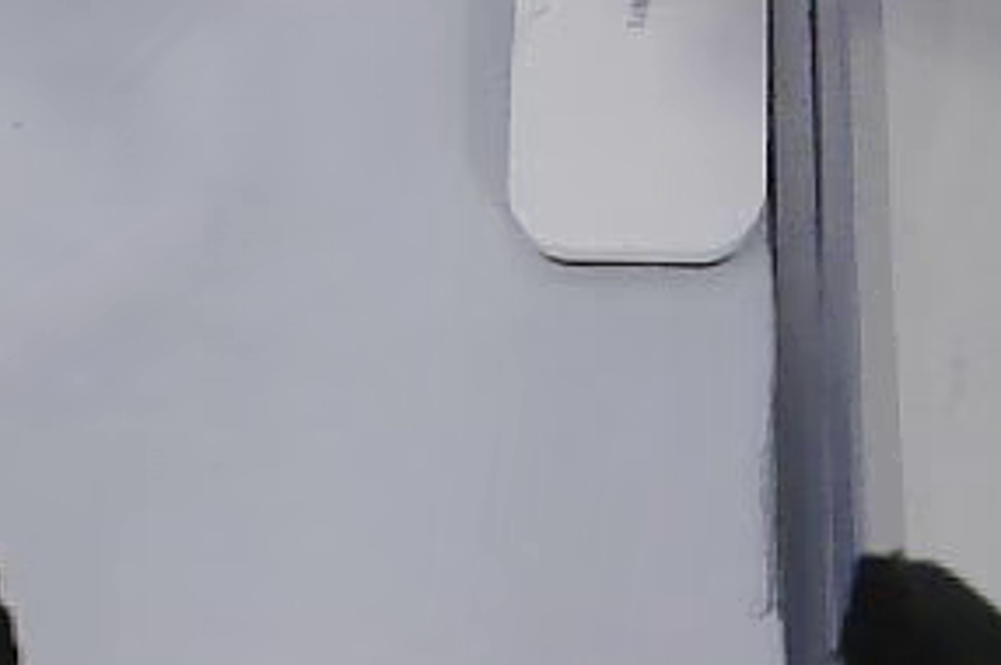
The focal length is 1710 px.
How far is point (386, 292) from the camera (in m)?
0.437
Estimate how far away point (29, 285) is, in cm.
45.0
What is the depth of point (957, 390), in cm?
41.5
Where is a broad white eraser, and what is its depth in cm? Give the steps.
Position in the image: (642, 8)
Opposite edges: (517, 17), (765, 24)
Apparent size = √((765 - 517)² + (24 - 17)²) = 248 px
Real size ≈ 6.2 cm
Depth = focal length · real size / apparent size = 1710 · 6.2 / 248 = 42.8 cm
